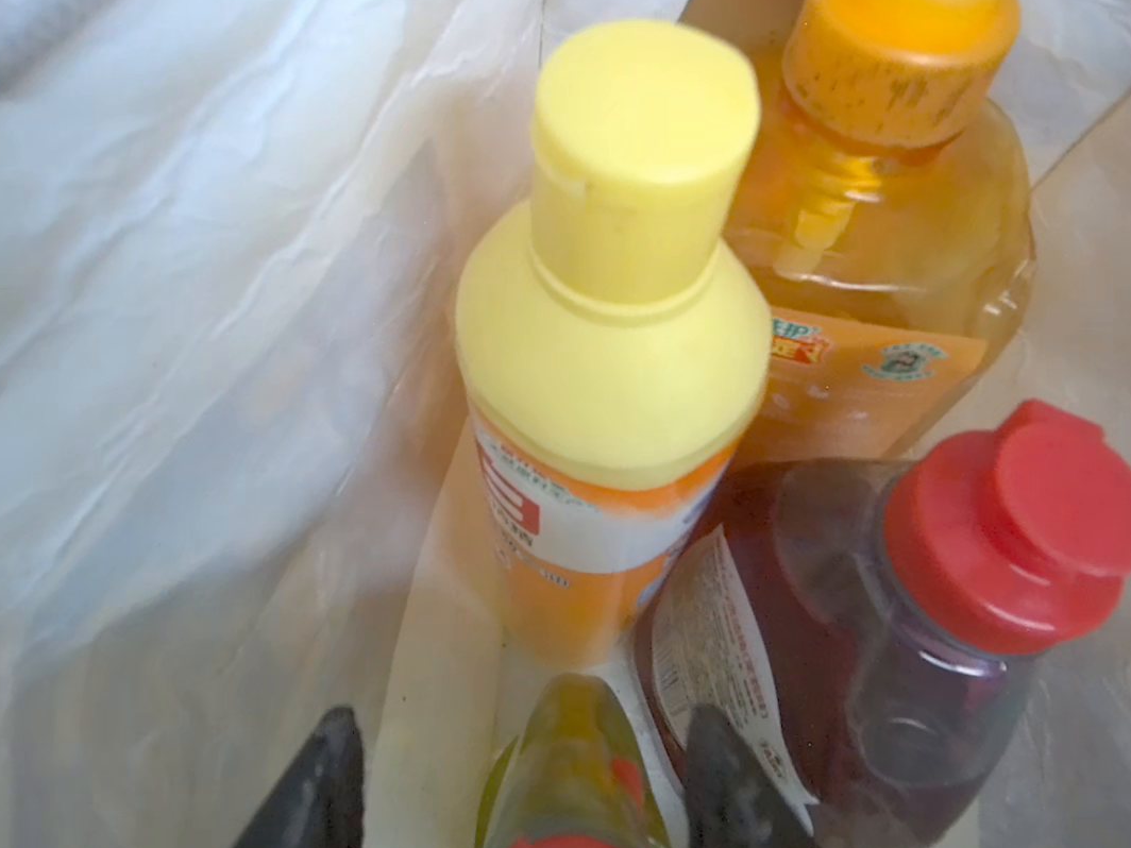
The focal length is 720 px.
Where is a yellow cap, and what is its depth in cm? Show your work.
Pixel: (644, 91)
Edges: (537, 161), (743, 167)
Span in pixels = √((743 − 537)² + (167 − 161)²) = 206 px
True span ≈ 2.3 cm
Depth = focal length × true span / span in pixels = 720 × 2.3 / 206 = 8.0 cm
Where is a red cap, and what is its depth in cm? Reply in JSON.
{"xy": [1019, 526], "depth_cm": 9.4}
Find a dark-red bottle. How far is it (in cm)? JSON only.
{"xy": [864, 606], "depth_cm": 12.3}
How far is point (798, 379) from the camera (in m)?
0.153
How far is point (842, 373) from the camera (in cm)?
14.9
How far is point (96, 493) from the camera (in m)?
0.095
